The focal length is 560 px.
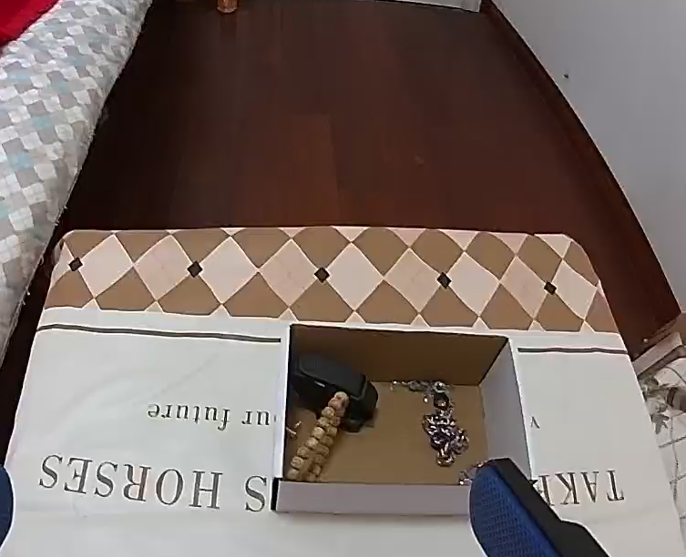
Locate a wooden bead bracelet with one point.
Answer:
(317, 440)

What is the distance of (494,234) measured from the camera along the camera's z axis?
0.600 m

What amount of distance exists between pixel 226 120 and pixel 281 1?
88.0 centimetres

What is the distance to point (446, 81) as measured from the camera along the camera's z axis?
1.698 meters

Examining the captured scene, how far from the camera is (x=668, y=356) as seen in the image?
2.557ft

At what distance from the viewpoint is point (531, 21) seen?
5.784 ft

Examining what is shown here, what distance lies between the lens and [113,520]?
357mm

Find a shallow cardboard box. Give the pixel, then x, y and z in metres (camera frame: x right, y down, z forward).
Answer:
[504,401], at (0.129, 0.094, 0.421)

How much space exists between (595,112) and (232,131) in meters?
1.011

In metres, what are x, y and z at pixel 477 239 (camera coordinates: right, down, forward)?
(0.146, -0.041, 0.590)

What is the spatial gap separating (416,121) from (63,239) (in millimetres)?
1184

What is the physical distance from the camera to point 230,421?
424 millimetres

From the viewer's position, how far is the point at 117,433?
402 mm

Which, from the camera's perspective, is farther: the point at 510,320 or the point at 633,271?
the point at 633,271

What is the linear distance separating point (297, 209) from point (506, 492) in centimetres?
115.3

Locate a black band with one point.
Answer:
[331, 388]

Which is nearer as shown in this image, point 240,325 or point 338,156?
point 240,325

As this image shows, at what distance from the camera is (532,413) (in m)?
0.465

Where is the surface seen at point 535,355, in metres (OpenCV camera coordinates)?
(0.183, 0.070, 0.504)

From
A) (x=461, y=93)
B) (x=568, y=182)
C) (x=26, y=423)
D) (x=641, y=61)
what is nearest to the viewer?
(x=26, y=423)
